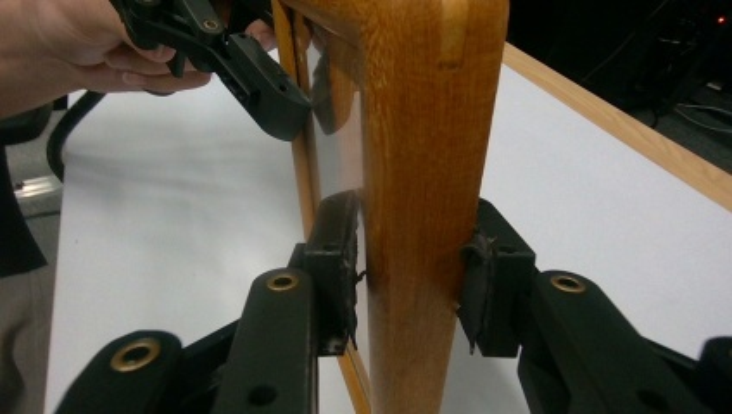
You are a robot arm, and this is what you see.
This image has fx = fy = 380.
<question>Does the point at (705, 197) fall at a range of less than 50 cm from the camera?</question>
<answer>Yes.</answer>
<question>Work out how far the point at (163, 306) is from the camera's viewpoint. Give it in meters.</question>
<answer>Its depth is about 0.238 m.</answer>
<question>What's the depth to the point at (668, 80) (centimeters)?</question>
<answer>About 154.7 cm from the camera.</answer>
